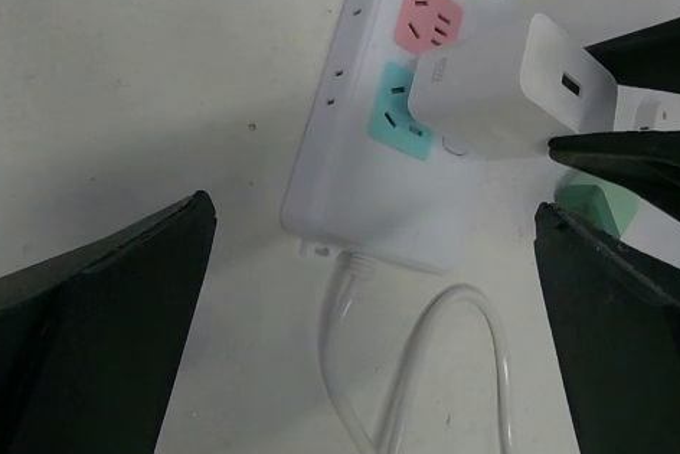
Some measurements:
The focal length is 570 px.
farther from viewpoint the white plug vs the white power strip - The white power strip.
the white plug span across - 69 mm.
